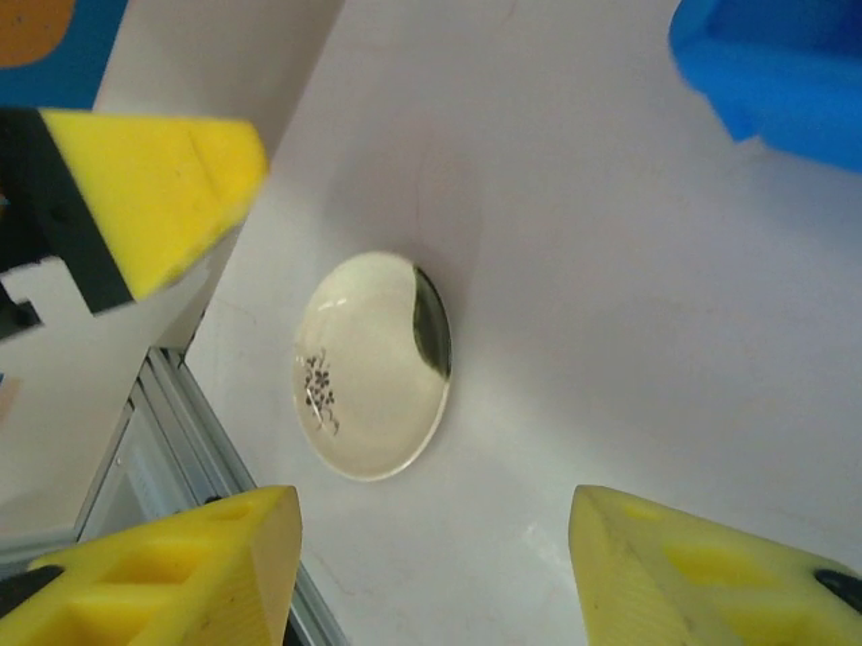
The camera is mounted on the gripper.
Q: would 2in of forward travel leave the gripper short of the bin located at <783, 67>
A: Yep.
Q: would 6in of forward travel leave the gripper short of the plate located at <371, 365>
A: Yep.
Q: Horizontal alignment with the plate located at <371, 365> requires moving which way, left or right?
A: left
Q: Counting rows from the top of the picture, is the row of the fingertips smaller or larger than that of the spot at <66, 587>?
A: Smaller.
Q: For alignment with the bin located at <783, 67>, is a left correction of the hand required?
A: Nope.
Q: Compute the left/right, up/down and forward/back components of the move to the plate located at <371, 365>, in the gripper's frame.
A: 1.7in to the left, 4.7in down and 9.7in forward.
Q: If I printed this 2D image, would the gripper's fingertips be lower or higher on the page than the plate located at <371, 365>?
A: Lower.
